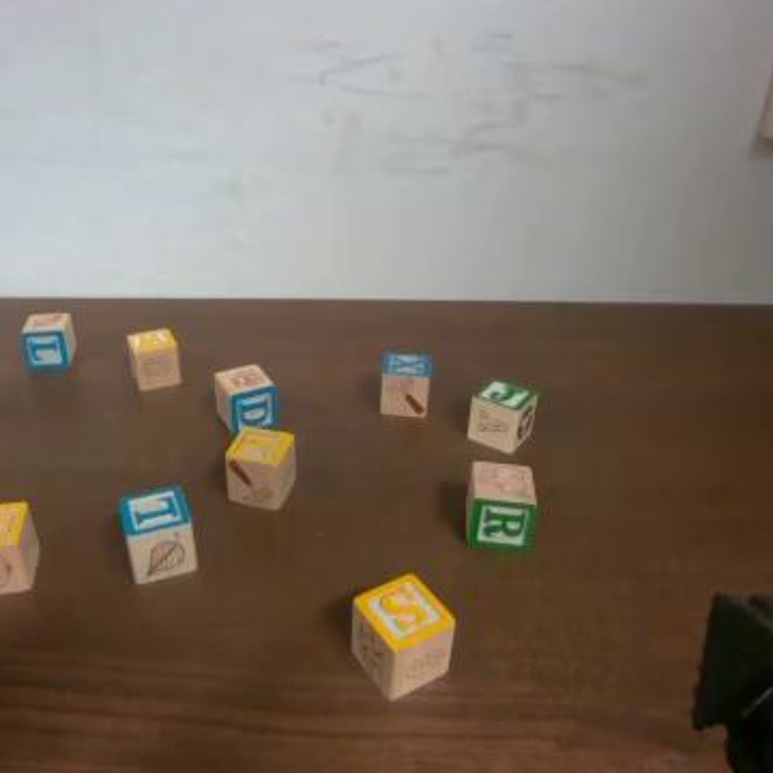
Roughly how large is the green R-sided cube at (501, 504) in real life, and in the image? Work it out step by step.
True span ≈ 4.1 cm
Edges: (501, 464), (501, 548)
Span in pixels = 548 - 464 = 84 px
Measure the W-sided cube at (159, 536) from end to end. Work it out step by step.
True span ≈ 4.1 cm
Edges: (150, 493), (168, 577)
Span in pixels = √((168 - 150)² + (577 - 493)²) = 86 px
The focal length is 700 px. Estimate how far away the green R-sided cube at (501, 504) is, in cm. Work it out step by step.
Distance from the camera = focal length · true span / span in pixels = 700 · 4.1 / 84 = 34.2 cm
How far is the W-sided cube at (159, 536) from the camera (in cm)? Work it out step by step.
Distance from the camera = focal length · true span / span in pixels = 700 · 4.1 / 86 = 33.4 cm
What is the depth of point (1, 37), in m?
0.525
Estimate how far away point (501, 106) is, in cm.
53.3
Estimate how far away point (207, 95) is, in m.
0.540
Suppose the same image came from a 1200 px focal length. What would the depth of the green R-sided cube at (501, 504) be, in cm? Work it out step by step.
Distance from the camera = focal length · true span / span in pixels = 1200 · 4.1 / 84 = 58.6 cm
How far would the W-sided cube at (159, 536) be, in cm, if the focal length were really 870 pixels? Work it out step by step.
Distance from the camera = focal length · true span / span in pixels = 870 · 4.1 / 86 = 41.5 cm
